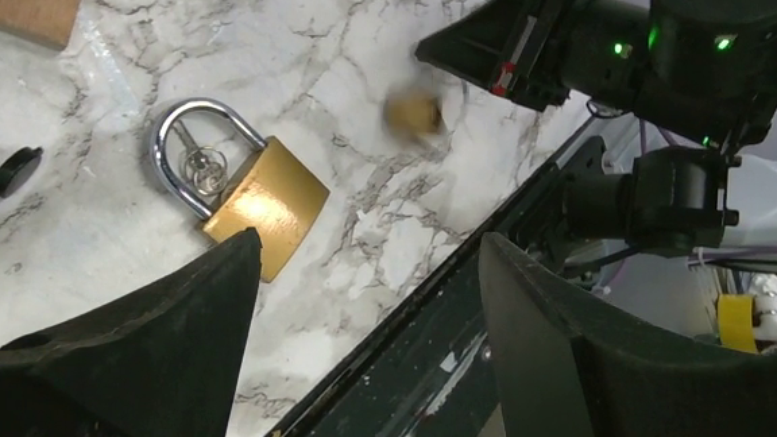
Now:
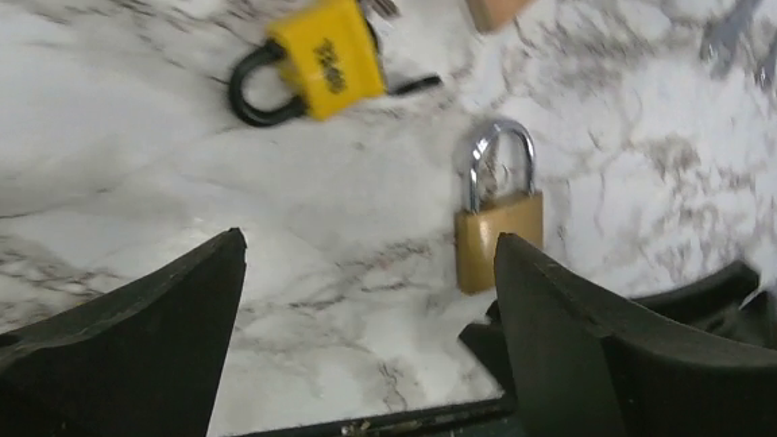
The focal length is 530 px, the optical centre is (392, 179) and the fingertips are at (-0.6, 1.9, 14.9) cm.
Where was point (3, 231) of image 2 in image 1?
out of view
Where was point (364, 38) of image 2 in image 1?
out of view
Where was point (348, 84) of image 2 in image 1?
out of view
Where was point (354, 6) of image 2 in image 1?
out of view
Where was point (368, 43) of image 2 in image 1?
out of view
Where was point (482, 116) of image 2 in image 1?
[144, 122]
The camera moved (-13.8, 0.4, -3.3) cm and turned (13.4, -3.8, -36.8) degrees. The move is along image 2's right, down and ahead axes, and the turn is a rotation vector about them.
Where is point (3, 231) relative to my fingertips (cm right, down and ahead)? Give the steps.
In image 1: out of view, so can't triangulate
Depth ≈ 18.4 cm
Right of the camera ≈ -13.7 cm
Down from the camera ≈ 1.8 cm
From the fingertips = (right, down, depth) − fingertips = (-13.7, 1.8, 18.4) − (-0.6, 1.9, 14.9) = (-13.1, -0.1, 3.5) cm
Between the fingers? no
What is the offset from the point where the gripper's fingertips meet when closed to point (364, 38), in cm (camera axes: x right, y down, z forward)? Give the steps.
In image 1: out of view, so can't triangulate
Depth ≈ 21.9 cm
Right of the camera = (x − centre x) × depth ÷ focal length = (364 − 392) × 21.9 ÷ 530 = -1.2 cm
Down from the camera = (y − centre y) × depth ÷ focal length = (38 − 179) × 21.9 ÷ 530 = -5.8 cm
From the fingertips = (right, down, depth) − fingertips = (-1.2, -5.8, 21.9) − (-0.6, 1.9, 14.9) = (-0.6, -7.7, 7.0) cm
Between the fingers? no
